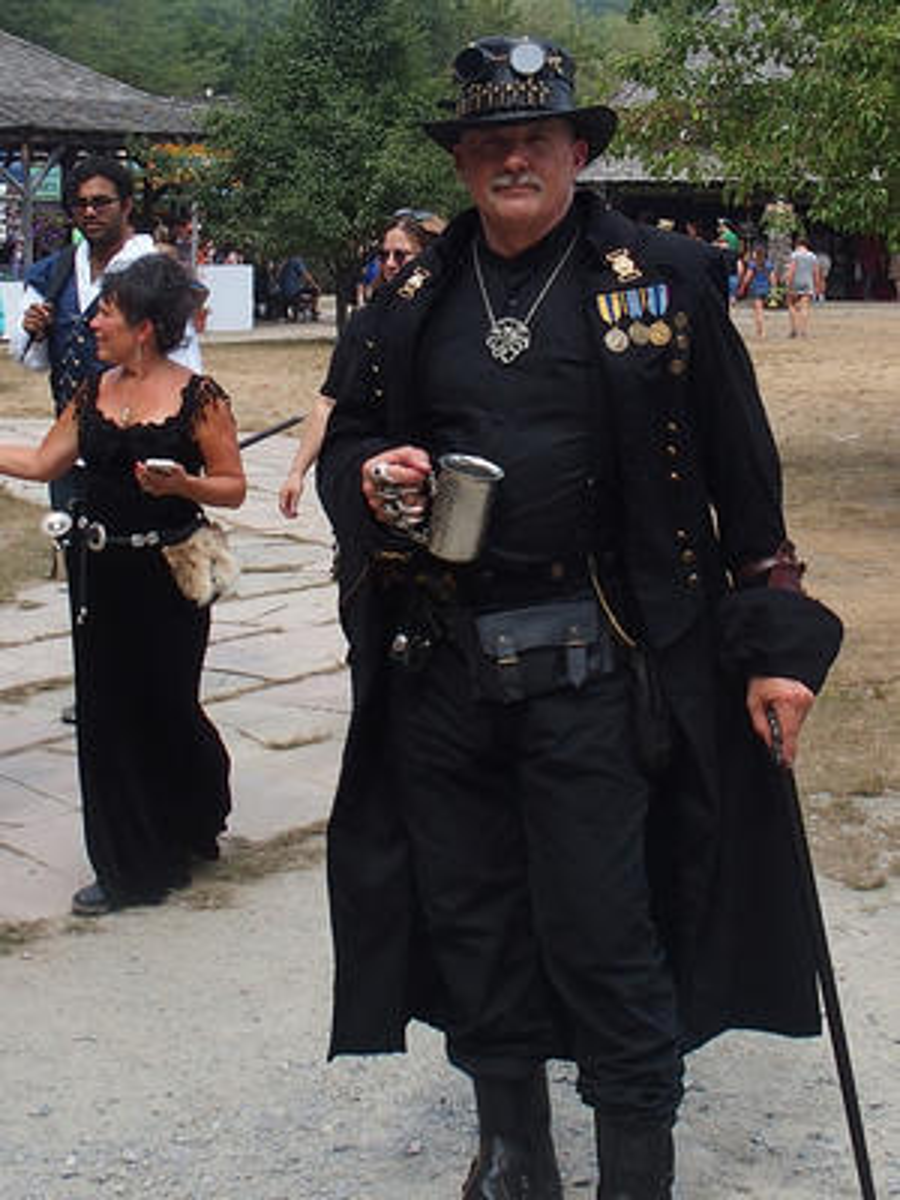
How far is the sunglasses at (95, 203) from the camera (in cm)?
280.0
